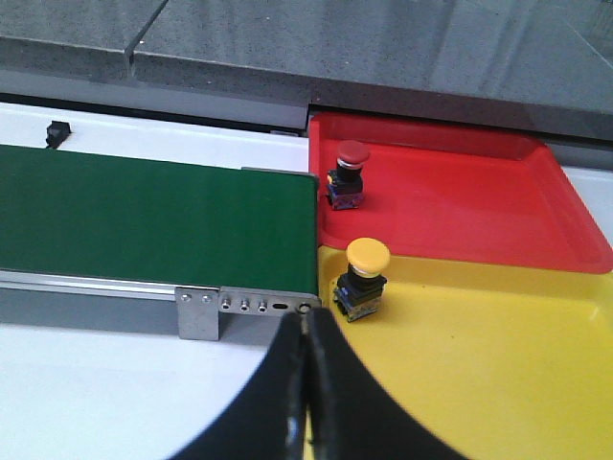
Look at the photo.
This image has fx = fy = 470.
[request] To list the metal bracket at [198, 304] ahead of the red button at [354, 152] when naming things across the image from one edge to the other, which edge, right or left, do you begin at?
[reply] Left
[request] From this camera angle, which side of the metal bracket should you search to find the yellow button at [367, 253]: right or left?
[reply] Right
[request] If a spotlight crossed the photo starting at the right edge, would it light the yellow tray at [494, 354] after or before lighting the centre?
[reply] Before
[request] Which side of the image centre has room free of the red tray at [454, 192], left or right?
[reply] Left
